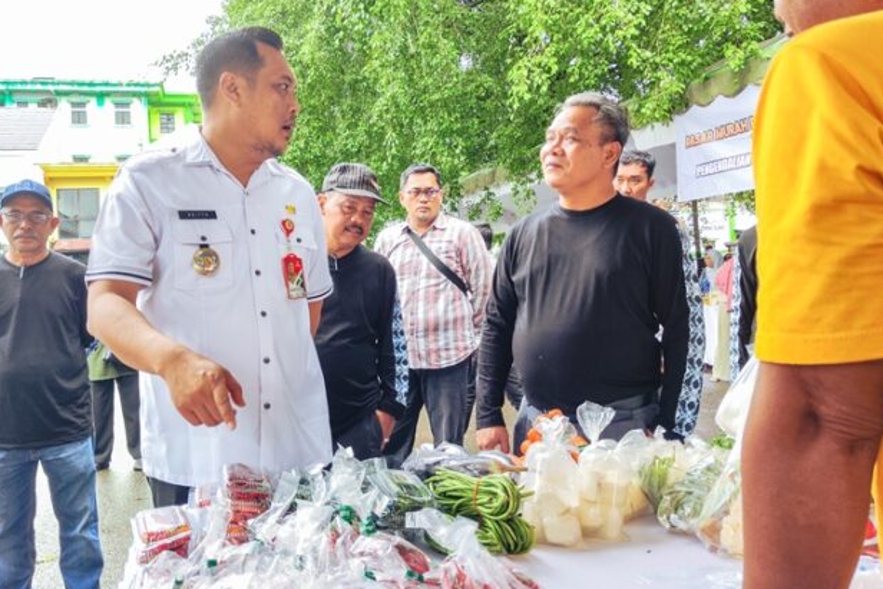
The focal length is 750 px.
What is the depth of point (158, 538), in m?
1.598
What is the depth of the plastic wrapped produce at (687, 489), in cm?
182.8
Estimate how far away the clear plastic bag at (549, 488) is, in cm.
177.3
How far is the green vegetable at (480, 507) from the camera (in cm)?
171.5
